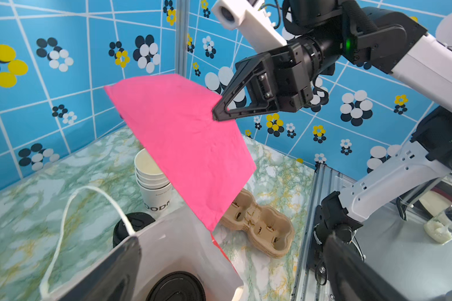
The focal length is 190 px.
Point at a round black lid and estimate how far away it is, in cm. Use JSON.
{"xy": [176, 299], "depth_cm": 27.5}
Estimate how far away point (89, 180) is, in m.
0.543
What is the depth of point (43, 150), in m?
0.551
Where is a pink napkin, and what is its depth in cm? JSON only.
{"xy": [197, 149], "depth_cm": 21.5}
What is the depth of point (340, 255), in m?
0.082
